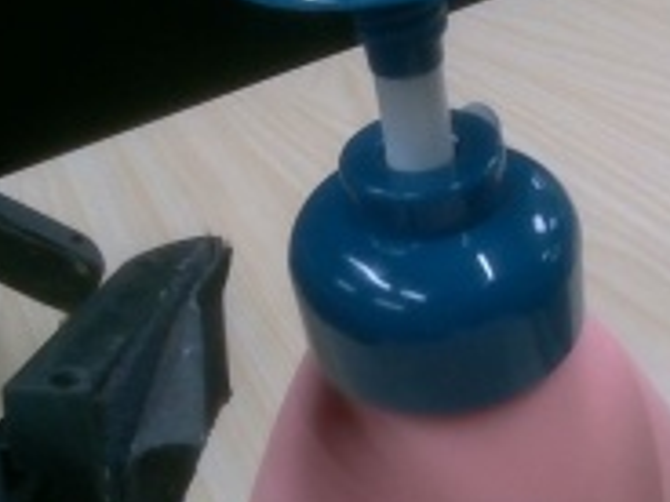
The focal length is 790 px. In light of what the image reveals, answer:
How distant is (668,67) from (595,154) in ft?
0.270

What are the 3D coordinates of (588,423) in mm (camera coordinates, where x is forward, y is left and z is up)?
(102, -33, -23)

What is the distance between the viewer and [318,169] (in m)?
0.354

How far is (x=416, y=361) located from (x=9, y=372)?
23.6cm

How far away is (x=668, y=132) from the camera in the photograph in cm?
32.5

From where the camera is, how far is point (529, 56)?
0.400 metres

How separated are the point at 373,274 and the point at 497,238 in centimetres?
1.5

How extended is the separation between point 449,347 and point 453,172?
0.020 m

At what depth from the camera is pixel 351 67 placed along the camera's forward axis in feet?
1.396

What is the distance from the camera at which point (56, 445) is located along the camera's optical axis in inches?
2.69

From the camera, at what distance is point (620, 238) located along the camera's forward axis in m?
0.281

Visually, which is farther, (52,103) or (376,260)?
(52,103)

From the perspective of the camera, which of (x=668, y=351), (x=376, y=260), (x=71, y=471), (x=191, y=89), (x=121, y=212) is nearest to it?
(x=71, y=471)

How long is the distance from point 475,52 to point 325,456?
1.119ft

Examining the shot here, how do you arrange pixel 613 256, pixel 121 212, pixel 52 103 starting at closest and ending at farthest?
pixel 613 256 → pixel 121 212 → pixel 52 103

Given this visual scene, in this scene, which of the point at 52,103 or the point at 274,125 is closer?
the point at 274,125

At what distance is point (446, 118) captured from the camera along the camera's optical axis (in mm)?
86

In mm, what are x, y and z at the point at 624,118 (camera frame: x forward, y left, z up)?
(341, -129, 59)

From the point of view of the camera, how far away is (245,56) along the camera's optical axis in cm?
93.6

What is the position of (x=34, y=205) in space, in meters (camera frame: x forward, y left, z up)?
(0.374, 0.136, 0.021)

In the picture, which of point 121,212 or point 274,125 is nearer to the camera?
point 121,212

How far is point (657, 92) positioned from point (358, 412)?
0.304 metres

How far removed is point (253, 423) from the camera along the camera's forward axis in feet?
0.820
